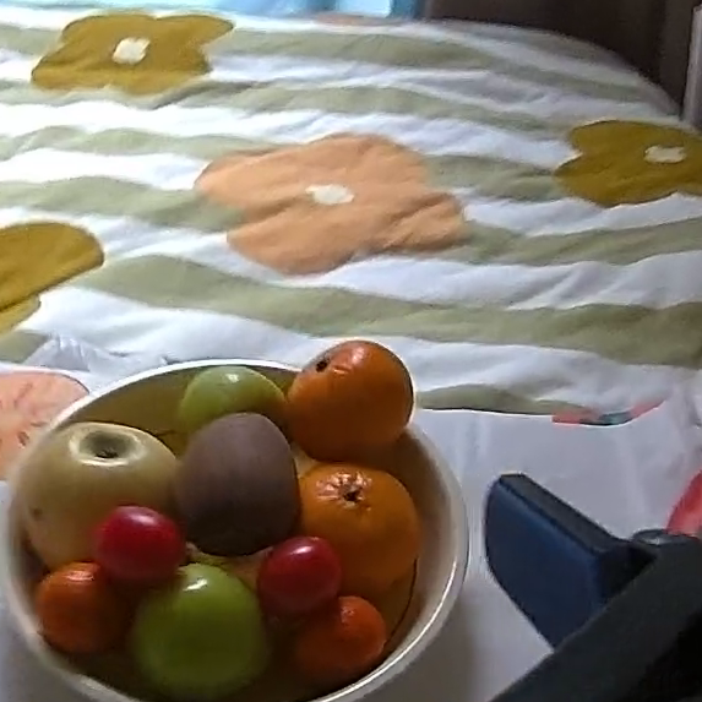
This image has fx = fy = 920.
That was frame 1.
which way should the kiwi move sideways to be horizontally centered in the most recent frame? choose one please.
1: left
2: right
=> 2
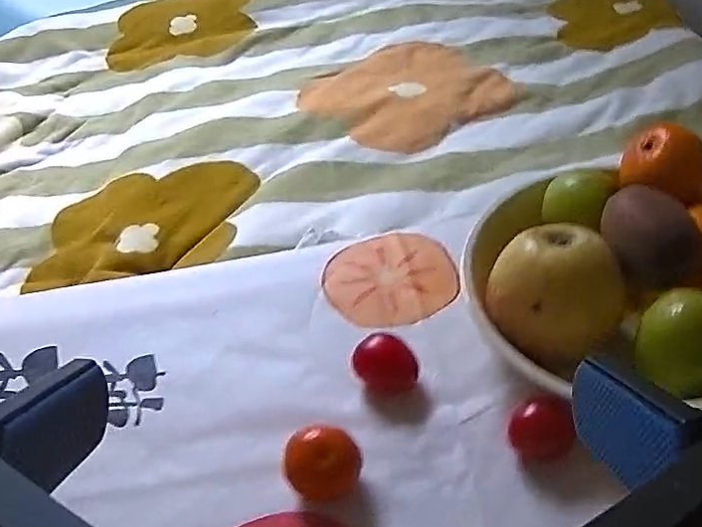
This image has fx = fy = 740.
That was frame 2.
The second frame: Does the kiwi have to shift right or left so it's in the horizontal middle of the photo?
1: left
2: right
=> 1
